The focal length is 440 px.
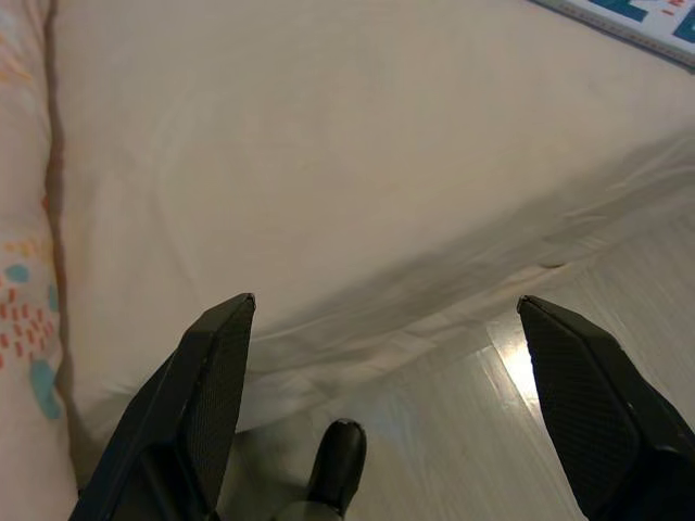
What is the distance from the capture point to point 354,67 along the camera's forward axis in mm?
357

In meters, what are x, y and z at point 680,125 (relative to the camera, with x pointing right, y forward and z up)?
(0.244, 0.320, 0.094)

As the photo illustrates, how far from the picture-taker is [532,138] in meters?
0.31

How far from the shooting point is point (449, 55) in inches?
13.58

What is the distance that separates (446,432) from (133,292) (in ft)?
1.75

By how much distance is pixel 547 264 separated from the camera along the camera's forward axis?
1.457ft

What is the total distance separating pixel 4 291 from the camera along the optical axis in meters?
0.24

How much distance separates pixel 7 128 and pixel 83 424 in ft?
0.66

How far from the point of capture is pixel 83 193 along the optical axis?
1.099ft

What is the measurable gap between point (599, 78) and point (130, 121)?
1.245ft

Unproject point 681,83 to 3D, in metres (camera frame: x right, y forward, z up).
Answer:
(0.234, 0.306, 0.120)

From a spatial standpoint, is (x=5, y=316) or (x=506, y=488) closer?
(x=5, y=316)

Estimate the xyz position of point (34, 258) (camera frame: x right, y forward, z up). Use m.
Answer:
(-0.193, 0.268, -0.003)

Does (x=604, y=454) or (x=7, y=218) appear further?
(x=7, y=218)

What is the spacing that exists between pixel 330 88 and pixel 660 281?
624mm

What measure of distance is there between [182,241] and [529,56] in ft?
0.99

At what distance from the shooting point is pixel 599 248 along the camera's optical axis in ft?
1.50

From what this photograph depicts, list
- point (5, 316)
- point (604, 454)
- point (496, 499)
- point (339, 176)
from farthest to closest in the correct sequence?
1. point (496, 499)
2. point (339, 176)
3. point (5, 316)
4. point (604, 454)

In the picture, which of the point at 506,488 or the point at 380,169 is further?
the point at 506,488

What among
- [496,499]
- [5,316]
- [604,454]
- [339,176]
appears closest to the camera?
[604,454]

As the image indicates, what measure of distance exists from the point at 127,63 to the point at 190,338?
1.346ft

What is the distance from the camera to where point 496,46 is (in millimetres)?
340

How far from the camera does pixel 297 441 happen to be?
709 mm
